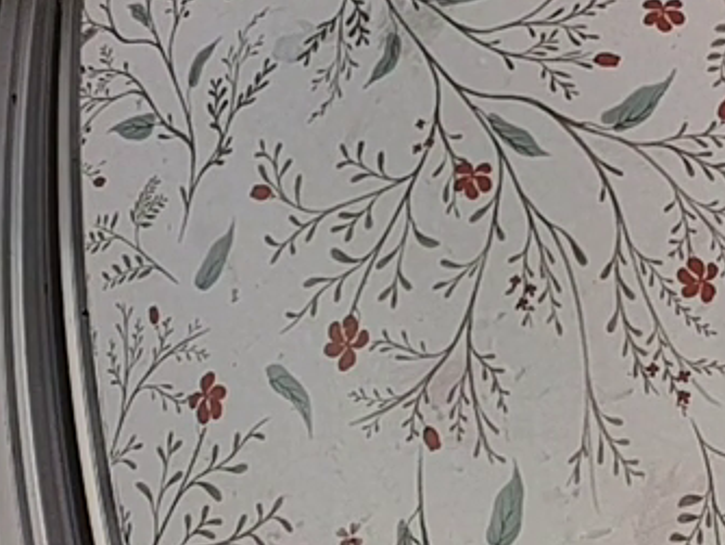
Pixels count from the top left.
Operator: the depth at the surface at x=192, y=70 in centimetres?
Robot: 35
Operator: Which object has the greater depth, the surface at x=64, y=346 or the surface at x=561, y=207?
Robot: surface at x=64, y=346
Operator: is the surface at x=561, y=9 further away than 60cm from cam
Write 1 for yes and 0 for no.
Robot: 0
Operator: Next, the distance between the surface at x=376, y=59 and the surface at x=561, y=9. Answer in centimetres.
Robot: 8
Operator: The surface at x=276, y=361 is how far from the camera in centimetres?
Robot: 27
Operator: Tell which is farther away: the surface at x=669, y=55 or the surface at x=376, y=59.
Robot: surface at x=376, y=59
